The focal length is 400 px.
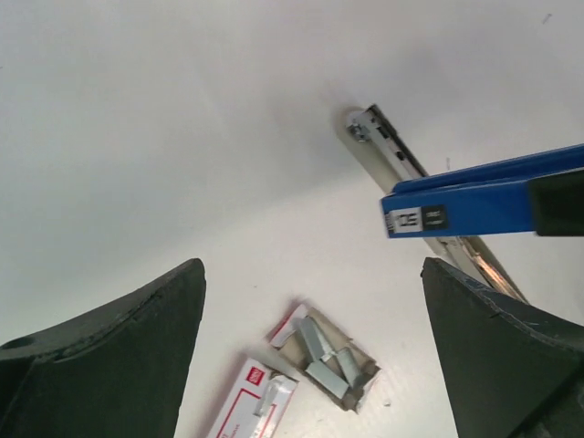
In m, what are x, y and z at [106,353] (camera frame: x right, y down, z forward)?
(-0.037, 0.027, 0.082)

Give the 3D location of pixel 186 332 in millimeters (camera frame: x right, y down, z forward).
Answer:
(-33, 36, 128)

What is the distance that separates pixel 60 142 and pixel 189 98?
0.09 metres

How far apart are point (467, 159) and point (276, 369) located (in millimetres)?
260

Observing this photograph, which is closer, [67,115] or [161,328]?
[161,328]

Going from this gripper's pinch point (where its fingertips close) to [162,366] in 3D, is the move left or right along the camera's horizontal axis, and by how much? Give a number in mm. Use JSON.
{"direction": "left", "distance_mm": 44}

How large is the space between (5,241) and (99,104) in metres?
0.11

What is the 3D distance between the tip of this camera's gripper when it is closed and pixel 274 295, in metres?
0.15

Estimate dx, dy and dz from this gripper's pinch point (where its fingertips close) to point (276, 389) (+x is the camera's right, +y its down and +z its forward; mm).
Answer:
(-19, 96, 114)

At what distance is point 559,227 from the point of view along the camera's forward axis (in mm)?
152

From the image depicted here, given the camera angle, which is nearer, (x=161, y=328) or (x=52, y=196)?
(x=161, y=328)

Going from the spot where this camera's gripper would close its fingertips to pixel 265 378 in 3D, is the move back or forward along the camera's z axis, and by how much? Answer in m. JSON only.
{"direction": "forward", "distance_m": 0.116}

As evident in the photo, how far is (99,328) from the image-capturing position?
85 mm

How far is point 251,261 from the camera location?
0.29m

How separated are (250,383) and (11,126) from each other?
233 millimetres

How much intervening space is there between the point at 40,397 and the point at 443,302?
0.10 meters

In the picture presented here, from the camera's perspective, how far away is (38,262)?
26.0 cm

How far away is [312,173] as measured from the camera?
323mm

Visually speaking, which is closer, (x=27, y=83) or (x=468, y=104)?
(x=27, y=83)

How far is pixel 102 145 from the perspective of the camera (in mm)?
285

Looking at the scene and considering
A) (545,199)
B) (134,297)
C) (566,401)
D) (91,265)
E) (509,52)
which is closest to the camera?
(566,401)

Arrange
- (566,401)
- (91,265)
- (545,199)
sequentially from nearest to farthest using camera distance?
(566,401) < (545,199) < (91,265)

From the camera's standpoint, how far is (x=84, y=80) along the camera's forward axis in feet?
0.95

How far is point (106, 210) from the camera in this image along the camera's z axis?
10.89 inches

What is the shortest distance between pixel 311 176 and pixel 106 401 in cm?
25.7

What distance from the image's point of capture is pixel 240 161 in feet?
1.01

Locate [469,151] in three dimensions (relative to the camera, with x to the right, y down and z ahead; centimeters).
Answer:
(17.3, -6.5, 37.2)
